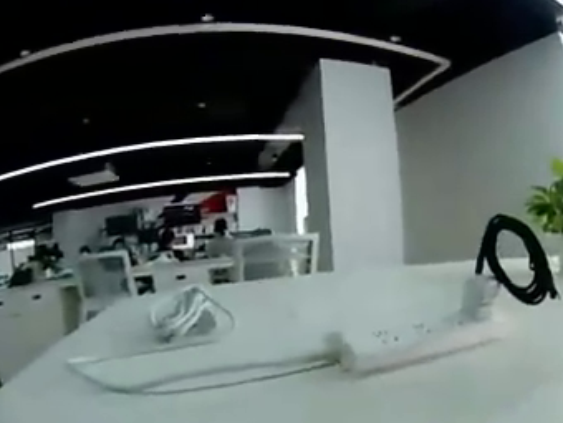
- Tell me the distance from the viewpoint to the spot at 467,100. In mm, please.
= 2922
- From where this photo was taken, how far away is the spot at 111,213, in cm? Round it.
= 519
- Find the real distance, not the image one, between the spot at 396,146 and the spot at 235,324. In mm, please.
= 3311
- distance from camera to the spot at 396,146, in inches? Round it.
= 136
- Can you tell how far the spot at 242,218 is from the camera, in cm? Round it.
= 537
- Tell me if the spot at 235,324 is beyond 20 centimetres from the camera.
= yes
